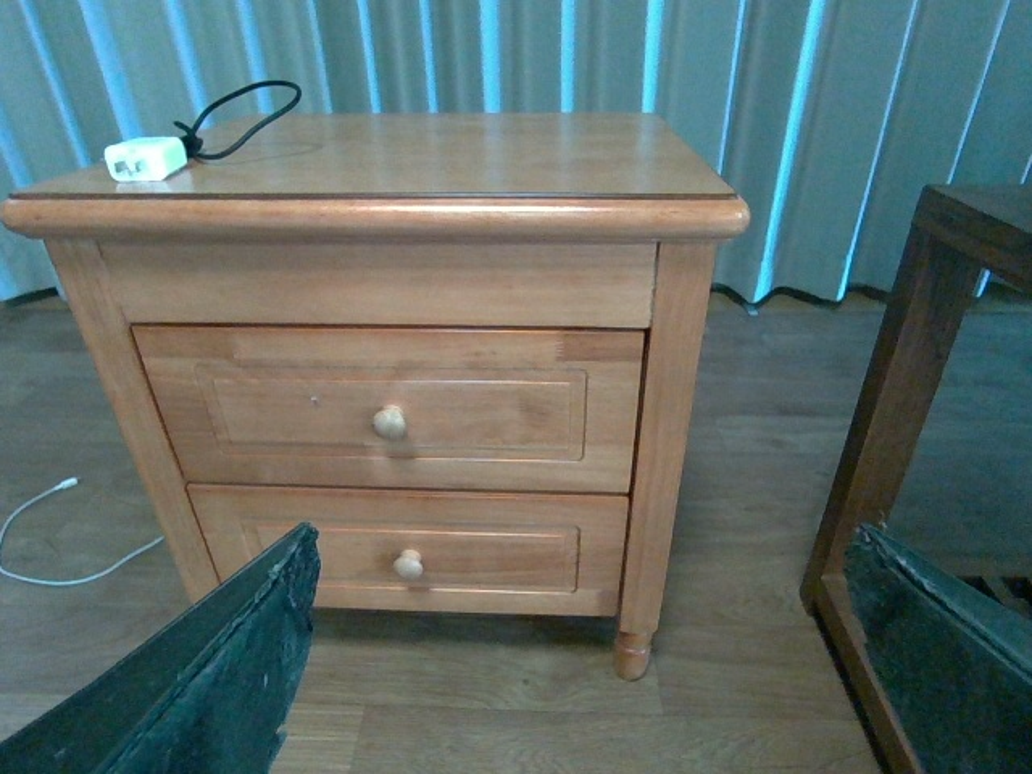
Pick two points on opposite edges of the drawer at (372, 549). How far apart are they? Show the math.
Real size ≈ 36.9 cm
Opposite edges: (208, 545), (621, 556)
Apparent size = √((621 - 208)² + (556 - 545)²) = 413 px
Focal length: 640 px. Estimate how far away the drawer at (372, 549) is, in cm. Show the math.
Distance = focal length × real size / apparent size = 640 × 36.9 / 413 = 57.2 cm
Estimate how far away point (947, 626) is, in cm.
7.6
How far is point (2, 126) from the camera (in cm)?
129.9
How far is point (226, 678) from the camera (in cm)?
7.2
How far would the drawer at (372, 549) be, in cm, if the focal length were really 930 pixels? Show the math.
Distance = focal length × real size / apparent size = 930 × 36.9 / 413 = 83.1 cm
